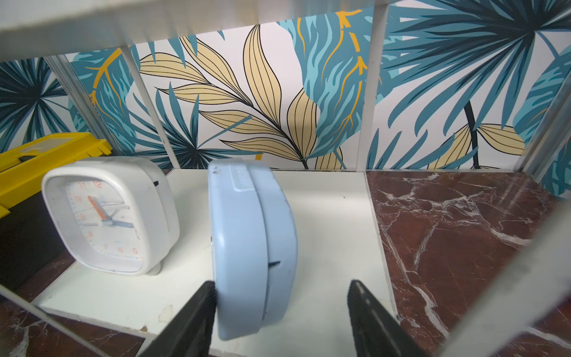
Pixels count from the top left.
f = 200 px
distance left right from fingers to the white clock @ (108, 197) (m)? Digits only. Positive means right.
-0.138

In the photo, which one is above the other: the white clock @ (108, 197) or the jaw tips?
the white clock @ (108, 197)

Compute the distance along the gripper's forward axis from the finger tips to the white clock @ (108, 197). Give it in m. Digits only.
0.071

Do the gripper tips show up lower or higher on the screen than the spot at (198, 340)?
higher

